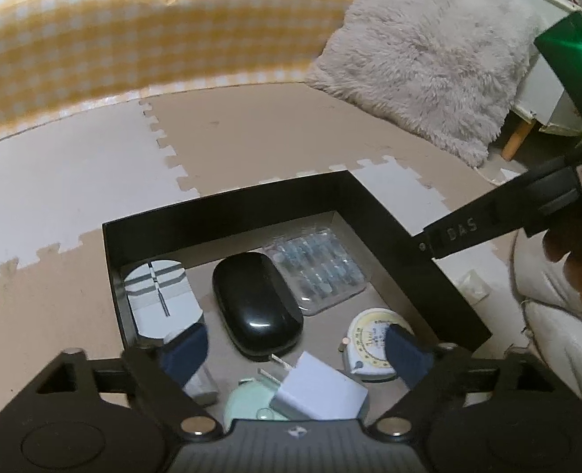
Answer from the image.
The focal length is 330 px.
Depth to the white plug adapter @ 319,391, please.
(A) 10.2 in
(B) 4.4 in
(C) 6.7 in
C
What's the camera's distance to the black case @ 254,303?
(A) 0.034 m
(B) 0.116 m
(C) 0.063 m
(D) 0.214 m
D
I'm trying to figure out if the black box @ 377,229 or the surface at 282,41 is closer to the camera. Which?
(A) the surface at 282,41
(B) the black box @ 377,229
B
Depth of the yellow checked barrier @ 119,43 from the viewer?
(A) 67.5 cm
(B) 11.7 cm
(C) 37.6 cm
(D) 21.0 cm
C
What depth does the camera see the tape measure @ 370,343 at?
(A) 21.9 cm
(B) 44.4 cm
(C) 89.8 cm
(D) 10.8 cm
A
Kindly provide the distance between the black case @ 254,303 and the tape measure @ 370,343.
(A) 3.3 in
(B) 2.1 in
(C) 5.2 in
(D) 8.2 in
A
